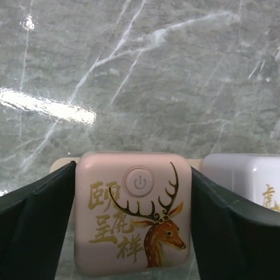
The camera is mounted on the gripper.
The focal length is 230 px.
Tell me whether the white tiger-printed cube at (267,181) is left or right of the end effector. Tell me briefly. Looks like right.
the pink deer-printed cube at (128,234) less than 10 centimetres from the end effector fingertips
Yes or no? Yes
